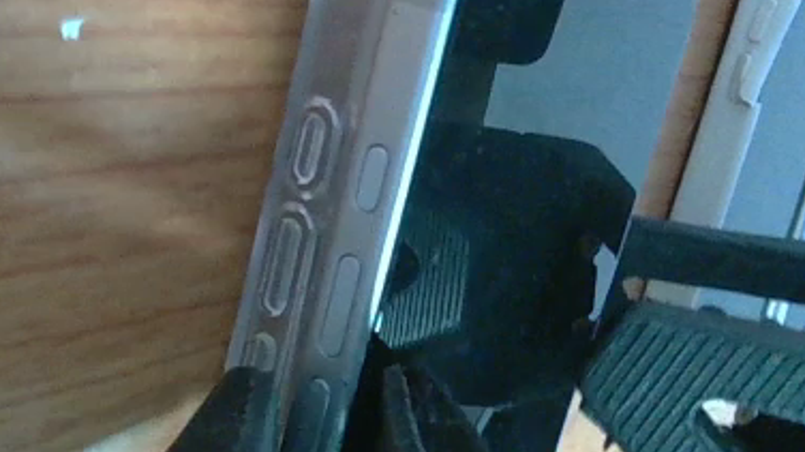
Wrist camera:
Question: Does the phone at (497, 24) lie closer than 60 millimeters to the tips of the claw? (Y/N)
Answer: Y

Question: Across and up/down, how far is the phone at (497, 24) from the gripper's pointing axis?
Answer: right: 18 millimeters and up: 43 millimeters

